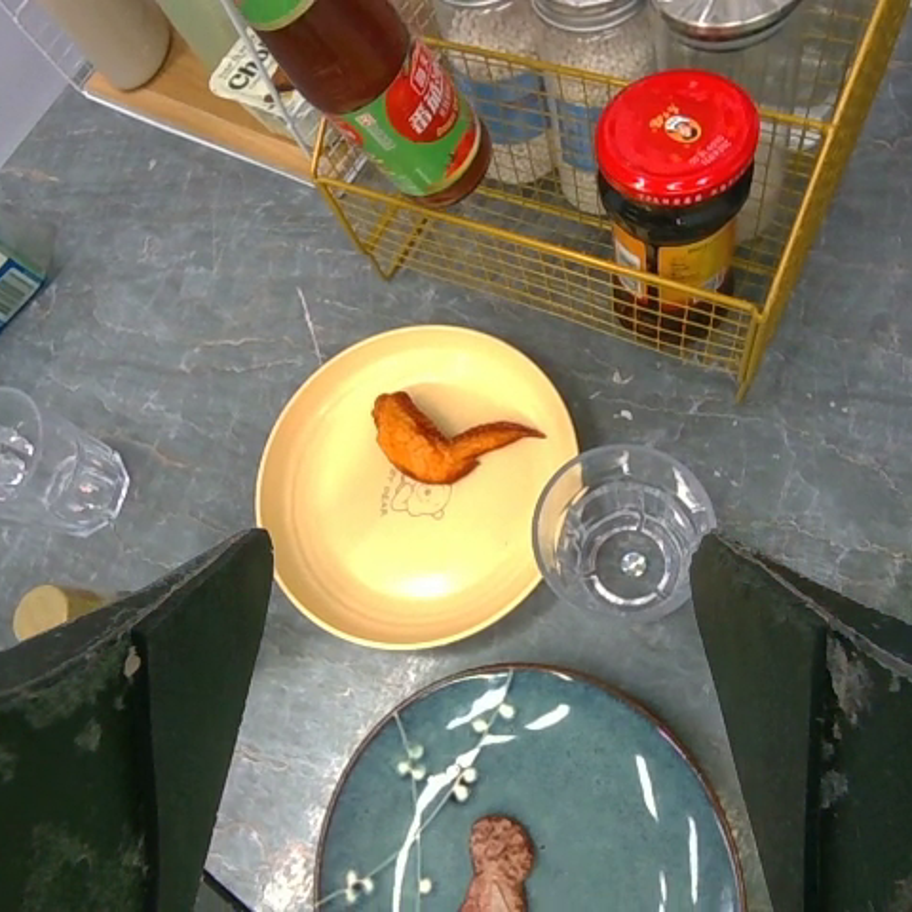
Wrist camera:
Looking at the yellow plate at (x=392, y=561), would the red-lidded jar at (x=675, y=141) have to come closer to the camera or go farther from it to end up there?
Farther
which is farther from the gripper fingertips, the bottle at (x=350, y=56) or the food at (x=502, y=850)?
The food
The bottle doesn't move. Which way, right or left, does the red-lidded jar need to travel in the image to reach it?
Left
